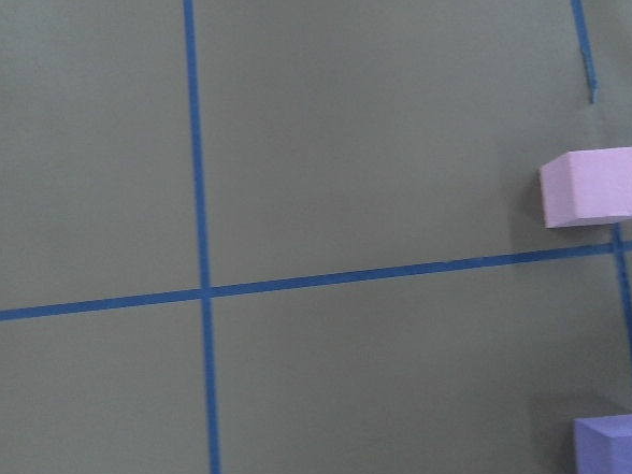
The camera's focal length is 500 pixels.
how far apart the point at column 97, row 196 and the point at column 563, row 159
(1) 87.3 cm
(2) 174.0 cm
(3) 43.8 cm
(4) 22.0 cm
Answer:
3
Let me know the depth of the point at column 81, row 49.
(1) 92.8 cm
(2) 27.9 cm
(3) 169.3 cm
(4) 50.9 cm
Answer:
4
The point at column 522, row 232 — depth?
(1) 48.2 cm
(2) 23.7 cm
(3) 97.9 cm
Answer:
1
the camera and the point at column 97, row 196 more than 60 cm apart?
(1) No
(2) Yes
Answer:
1
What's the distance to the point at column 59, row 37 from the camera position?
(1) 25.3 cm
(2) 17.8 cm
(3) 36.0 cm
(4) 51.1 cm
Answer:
4
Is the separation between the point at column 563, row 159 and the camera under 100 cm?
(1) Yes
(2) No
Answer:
1
